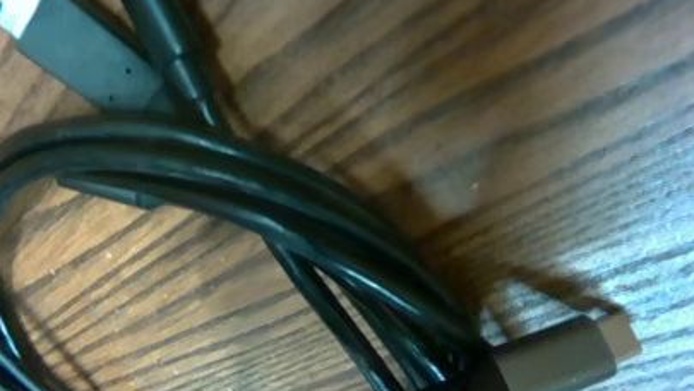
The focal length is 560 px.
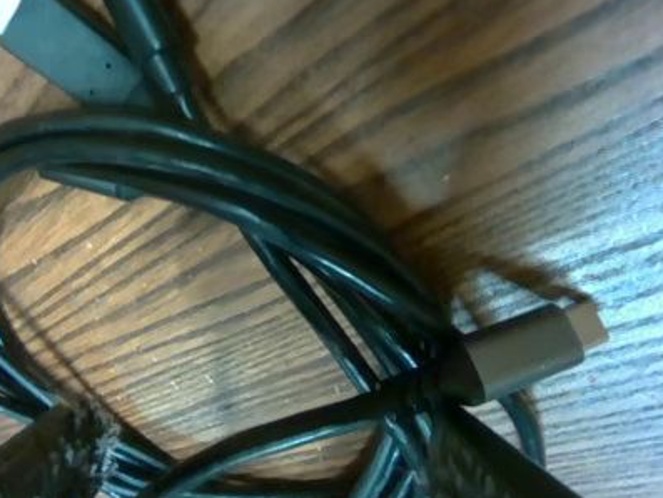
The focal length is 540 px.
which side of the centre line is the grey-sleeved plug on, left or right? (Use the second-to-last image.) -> right
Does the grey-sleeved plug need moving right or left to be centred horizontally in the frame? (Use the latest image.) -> left
